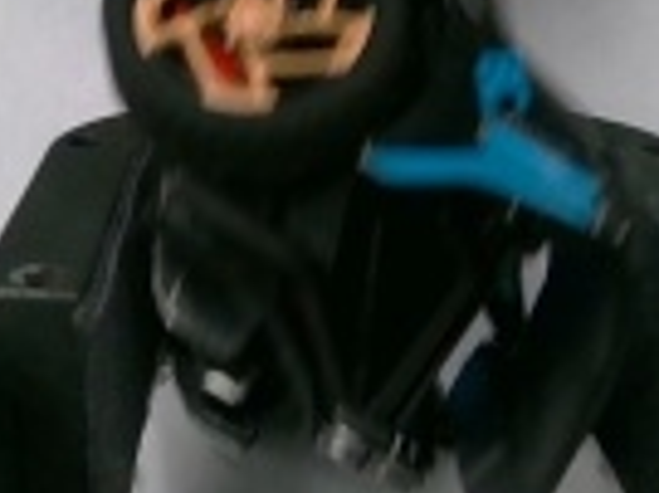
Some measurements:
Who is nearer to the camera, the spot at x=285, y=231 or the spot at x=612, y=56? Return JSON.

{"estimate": "spot at x=285, y=231"}

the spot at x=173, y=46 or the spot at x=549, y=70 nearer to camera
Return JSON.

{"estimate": "spot at x=173, y=46"}

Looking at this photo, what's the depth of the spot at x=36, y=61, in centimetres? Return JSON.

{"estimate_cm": 14.6}

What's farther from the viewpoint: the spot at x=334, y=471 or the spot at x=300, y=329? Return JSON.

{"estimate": "spot at x=334, y=471"}

